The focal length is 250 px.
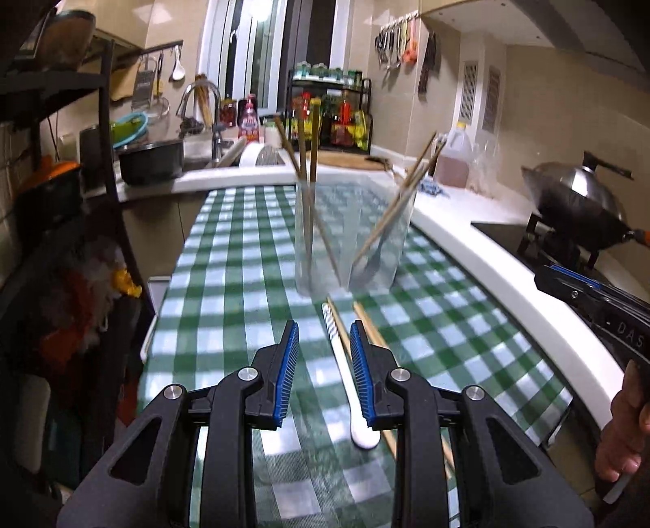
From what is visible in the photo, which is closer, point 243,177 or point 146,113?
point 243,177

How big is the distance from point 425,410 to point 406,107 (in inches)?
40.92

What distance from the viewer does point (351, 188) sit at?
0.257 m

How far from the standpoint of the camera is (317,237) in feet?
0.942

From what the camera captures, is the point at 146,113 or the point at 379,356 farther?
the point at 146,113

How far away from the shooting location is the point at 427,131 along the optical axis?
2.738ft

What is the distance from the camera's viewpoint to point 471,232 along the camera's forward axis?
44.5 cm

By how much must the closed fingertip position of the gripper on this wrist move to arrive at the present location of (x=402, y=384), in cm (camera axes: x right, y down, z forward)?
(2.5, 0.4, -6.0)

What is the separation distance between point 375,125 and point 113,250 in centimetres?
120.8

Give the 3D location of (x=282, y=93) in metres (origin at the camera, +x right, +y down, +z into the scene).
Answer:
(-0.232, -0.904, 1.087)

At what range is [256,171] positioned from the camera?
70.8 cm

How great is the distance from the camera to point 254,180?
69.2 centimetres

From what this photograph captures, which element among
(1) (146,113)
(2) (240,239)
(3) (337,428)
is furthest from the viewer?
(1) (146,113)

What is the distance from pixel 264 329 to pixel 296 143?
986 millimetres

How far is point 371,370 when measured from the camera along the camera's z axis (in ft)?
0.266

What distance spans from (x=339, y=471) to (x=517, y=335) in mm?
308

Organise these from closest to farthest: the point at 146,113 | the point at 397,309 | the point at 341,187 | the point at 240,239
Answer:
the point at 341,187 → the point at 397,309 → the point at 240,239 → the point at 146,113

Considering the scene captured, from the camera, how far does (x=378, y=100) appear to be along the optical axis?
98.0cm

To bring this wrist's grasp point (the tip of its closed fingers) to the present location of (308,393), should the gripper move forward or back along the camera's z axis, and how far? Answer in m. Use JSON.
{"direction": "forward", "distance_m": 0.081}

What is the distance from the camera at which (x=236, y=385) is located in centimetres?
7.0

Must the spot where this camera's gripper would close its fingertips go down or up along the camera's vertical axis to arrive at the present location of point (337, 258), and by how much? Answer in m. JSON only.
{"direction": "up", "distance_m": 0.041}

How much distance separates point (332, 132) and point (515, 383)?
1.172 metres

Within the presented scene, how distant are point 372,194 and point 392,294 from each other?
0.152m

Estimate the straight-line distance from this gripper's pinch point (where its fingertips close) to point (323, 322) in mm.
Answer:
166

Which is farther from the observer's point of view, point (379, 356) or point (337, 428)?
point (337, 428)

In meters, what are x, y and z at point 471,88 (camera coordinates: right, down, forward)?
(0.575, -0.694, 0.678)

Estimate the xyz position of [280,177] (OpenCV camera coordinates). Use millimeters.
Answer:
(-134, -260, 708)
